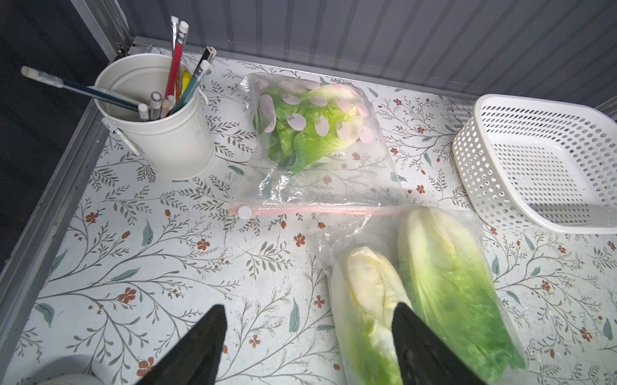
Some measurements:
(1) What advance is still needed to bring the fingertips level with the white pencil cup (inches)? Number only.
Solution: 7.1
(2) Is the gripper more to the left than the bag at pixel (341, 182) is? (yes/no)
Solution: Yes
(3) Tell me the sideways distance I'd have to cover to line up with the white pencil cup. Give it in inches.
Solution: 6.0 left
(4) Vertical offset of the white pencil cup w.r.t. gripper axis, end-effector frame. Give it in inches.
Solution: 1.0 up
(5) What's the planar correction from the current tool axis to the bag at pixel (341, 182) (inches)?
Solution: 2.2 right and 2.4 down
